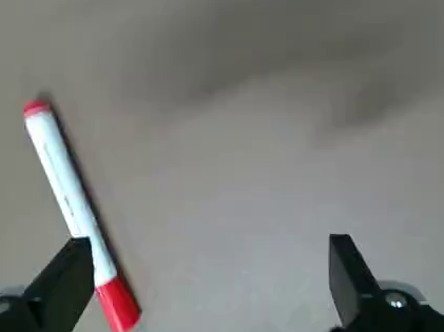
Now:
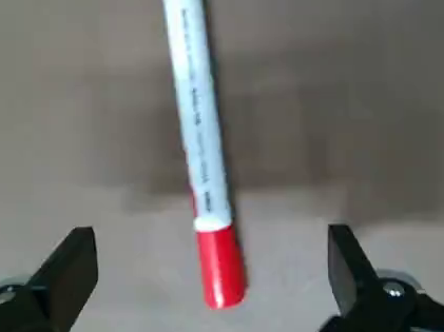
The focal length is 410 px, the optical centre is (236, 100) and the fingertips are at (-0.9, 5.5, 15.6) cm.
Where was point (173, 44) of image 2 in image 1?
[45, 168]
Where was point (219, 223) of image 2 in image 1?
[108, 275]
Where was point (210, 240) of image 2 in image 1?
[104, 289]
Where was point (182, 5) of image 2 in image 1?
[44, 140]
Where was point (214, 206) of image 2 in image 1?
[99, 262]
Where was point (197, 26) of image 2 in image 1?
[59, 150]
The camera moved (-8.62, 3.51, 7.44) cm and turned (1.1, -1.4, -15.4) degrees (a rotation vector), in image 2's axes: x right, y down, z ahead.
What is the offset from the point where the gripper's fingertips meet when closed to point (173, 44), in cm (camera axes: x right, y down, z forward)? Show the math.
Match in image 1: (45, 168)
Lens distortion: small
With the camera's turn undone = (45, 168) rotated by (-1.1, 1.4, 15.4) degrees = (44, 124)
Parallax in x = 44 − 173 = -129 px
Pixels from centre = 44 − 236 = -192 px
Depth = (focal length × move right − pixels from centre × move ahead) ÷ parallax = (410 × (-8.62) − (-192) × 7.44) ÷ (-129) = (-3534.2 − (-1428.48)) ÷ (-129) = -2105.72 ÷ (-129) = 16.3 cm
Right of the camera = (x − centre x) × depth ÷ focal length = (173 − 236) × 16.3 ÷ 410 = -2.5 cm
Down from the camera = (y − centre y) × depth ÷ focal length = (44 − 100) × 16.3 ÷ 410 = -2.2 cm
Offset = (right, down, depth) − fingertips = (-2.5, -2.2, 16.3) − (-0.9, 5.5, 15.6) = (-1.6, -7.7, 0.7) cm
If I closed now, would that point be between the fingertips? no
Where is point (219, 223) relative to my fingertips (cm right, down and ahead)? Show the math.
Match in image 1: (108, 275)
Lens distortion: small
With the camera's turn undone = (108, 275) rotated by (-1.1, 1.4, 15.4) degrees = (75, 244)
Parallax in x = 75 − 219 = -144 px
Pixels from centre = 75 − 236 = -161 px
Depth = (focal length × move right − pixels from centre × move ahead) ÷ parallax = (410 × (-8.62) − (-161) × 7.44) ÷ (-144) = (-3534.2 − (-1197.84)) ÷ (-144) = -2336.36 ÷ (-144) = 16.2 cm
Right of the camera = (x − centre x) × depth ÷ focal length = (219 − 236) × 16.2 ÷ 410 = -0.7 cm
Down from the camera = (y − centre y) × depth ÷ focal length = (223 − 100) × 16.2 ÷ 410 = 4.9 cm
Offset = (right, down, depth) − fingertips = (-0.7, 4.9, 16.2) − (-0.9, 5.5, 15.6) = (0.2, -0.6, 0.6) cm
If I closed now, would that point be between the fingertips? maybe
